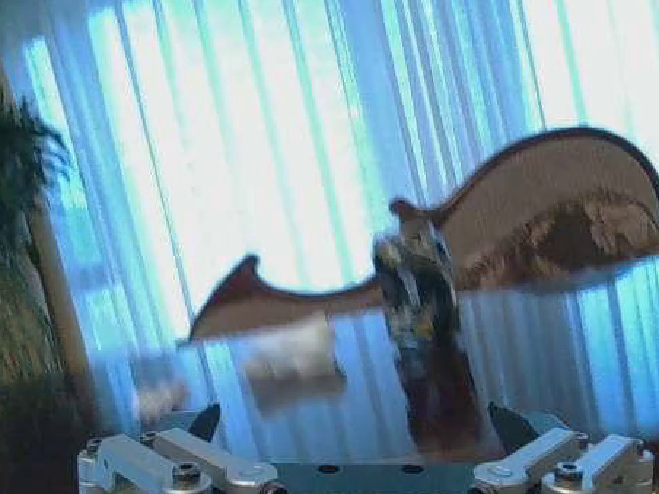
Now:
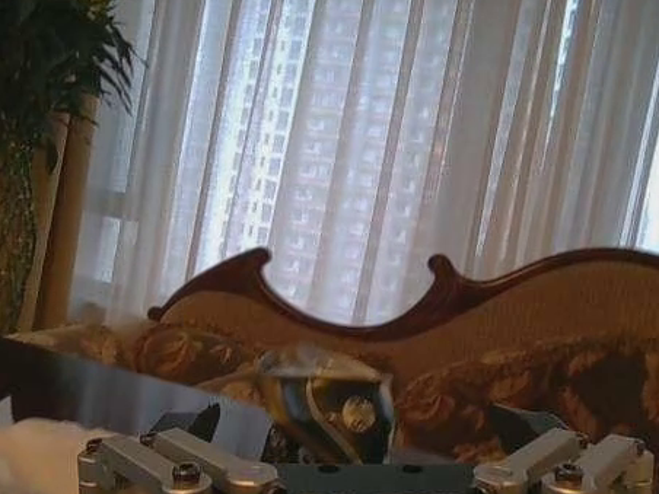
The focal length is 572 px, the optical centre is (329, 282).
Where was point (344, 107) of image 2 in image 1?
[261, 107]
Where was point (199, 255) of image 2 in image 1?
[188, 283]
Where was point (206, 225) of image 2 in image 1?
[184, 255]
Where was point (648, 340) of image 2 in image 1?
[582, 195]
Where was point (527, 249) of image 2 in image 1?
[462, 165]
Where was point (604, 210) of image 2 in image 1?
[510, 106]
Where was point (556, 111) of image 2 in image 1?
[437, 33]
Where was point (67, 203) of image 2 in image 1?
[55, 289]
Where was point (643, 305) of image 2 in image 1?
[569, 170]
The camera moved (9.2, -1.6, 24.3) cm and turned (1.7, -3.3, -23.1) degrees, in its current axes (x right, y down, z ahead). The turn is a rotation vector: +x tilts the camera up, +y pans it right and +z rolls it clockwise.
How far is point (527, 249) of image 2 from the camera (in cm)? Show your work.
Match in image 1: (462, 165)
Lens distortion: small
With the camera's turn undone = (462, 165) rotated by (-1.7, 3.3, 23.1) degrees = (528, 249)
Parallax in x = 528 - 527 = 1 px, too small to triangulate
Estimated depth ≈ 212.7 cm
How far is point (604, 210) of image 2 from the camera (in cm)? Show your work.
Match in image 1: (510, 106)
Lens distortion: small
With the camera's turn undone = (510, 106) rotated by (-1.7, 3.3, 23.1) degrees = (597, 213)
Parallax in x = 597 - 604 = -7 px, too small to triangulate
Estimated depth ≈ 208.0 cm
